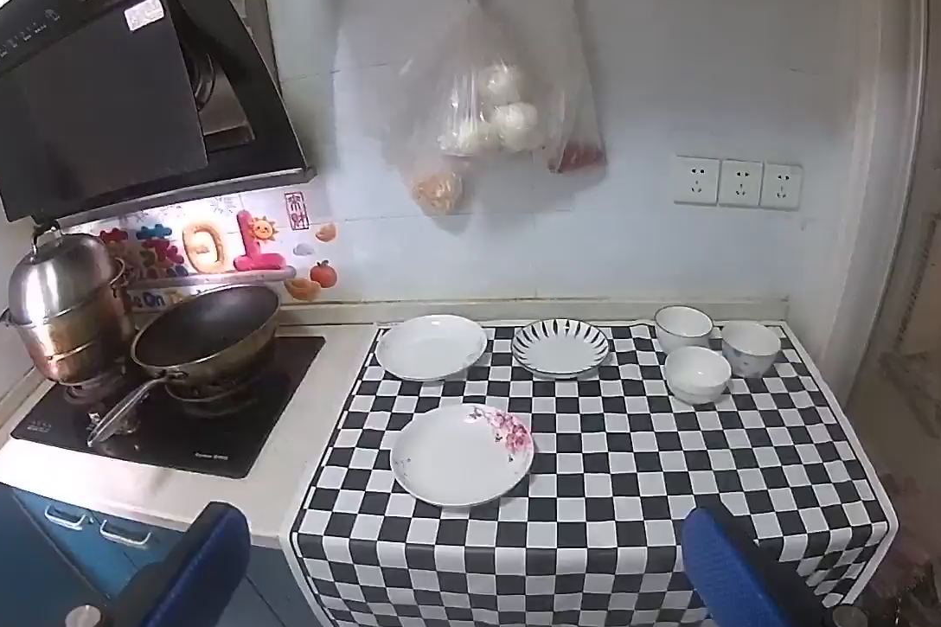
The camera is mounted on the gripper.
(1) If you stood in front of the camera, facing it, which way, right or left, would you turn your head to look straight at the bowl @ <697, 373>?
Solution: Left
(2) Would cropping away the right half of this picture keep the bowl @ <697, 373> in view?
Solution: No
